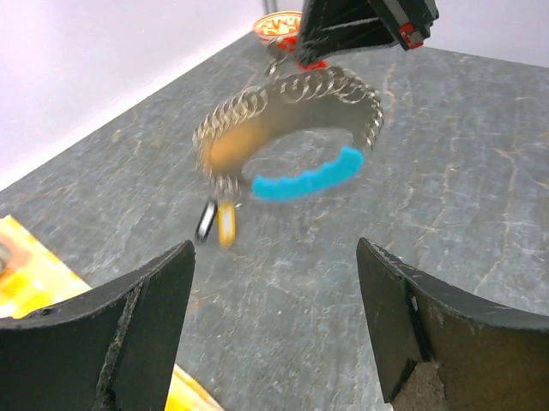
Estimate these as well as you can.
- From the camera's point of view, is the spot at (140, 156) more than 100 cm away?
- no
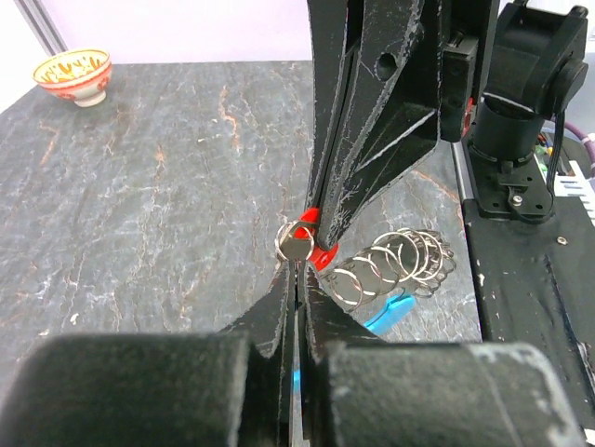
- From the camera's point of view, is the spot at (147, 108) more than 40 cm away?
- yes
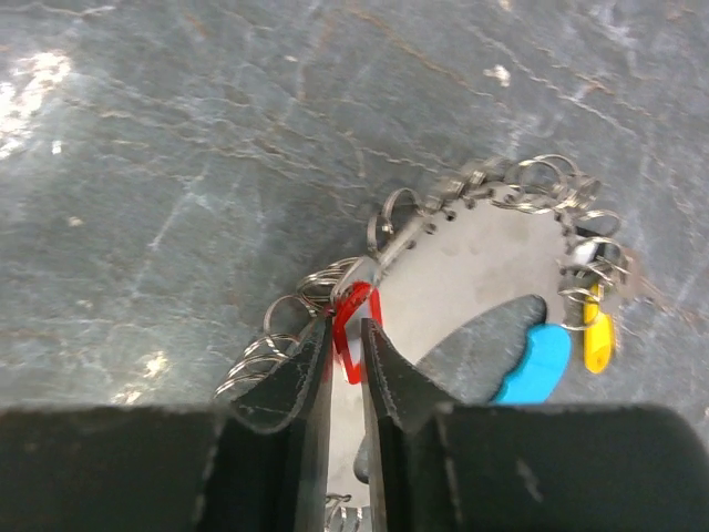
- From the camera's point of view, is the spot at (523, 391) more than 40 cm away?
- no
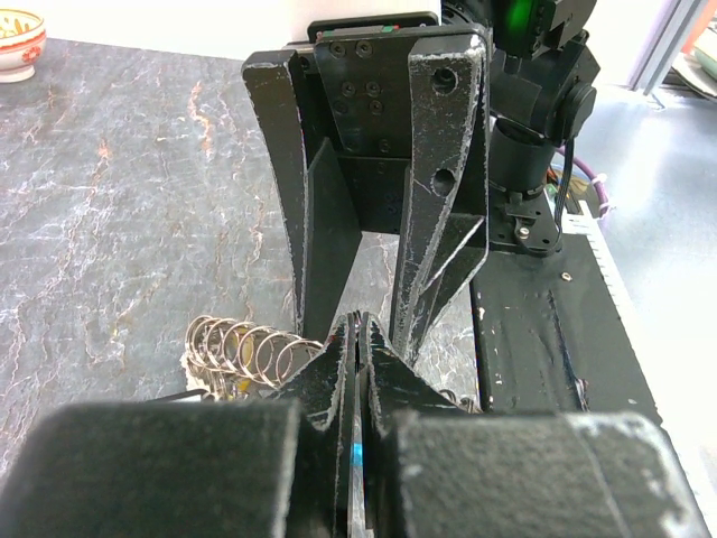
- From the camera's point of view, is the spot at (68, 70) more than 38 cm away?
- yes
